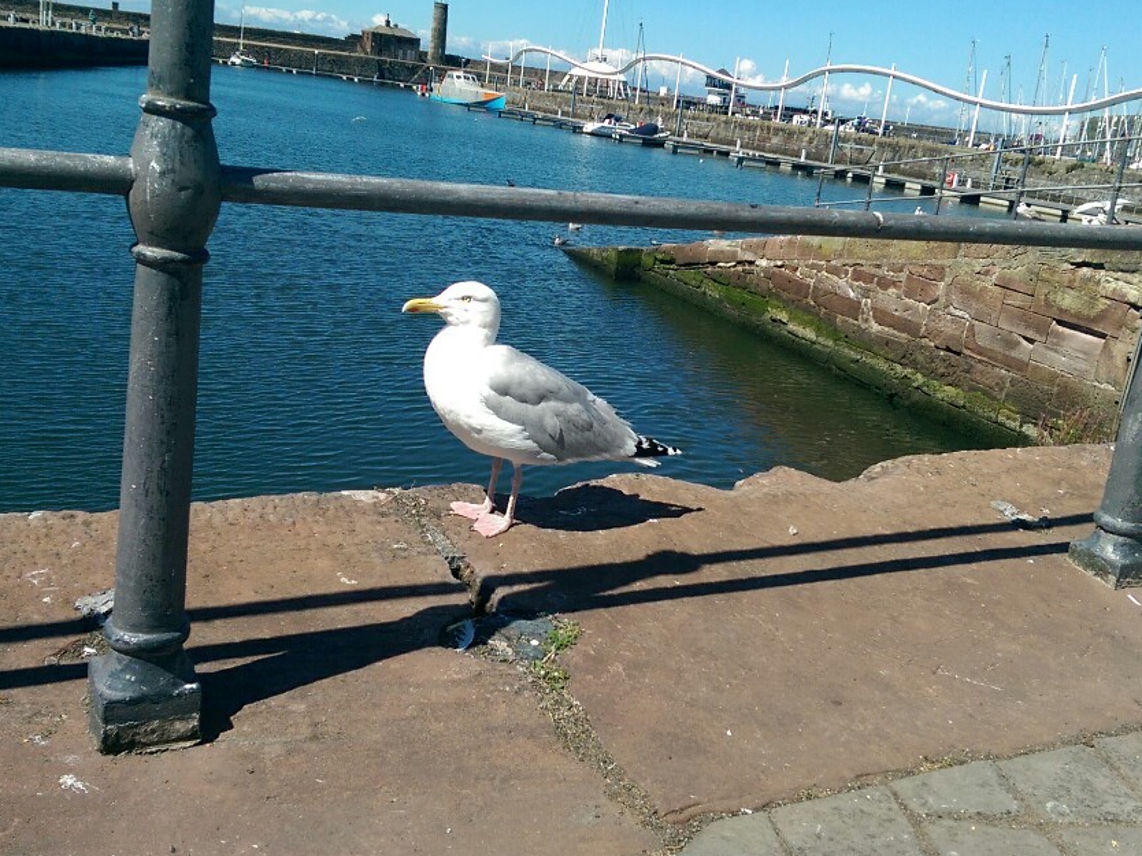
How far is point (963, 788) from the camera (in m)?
2.45
